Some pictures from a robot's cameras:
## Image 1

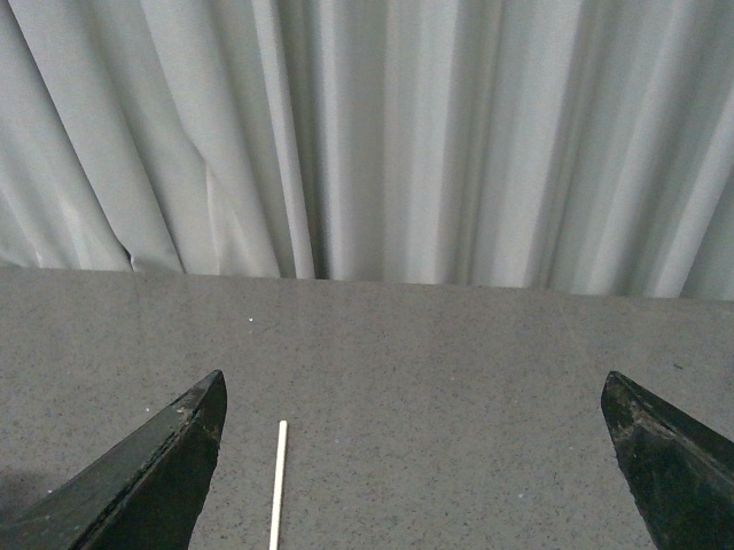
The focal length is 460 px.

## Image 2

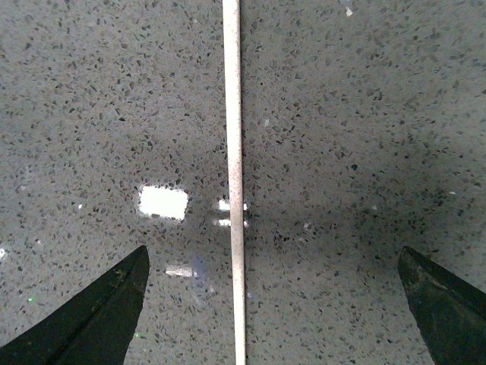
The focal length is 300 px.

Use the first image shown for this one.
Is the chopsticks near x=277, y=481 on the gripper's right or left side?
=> Looks like left.
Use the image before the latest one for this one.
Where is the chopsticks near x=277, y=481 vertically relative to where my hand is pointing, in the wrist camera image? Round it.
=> Nudge it 0.28m down.
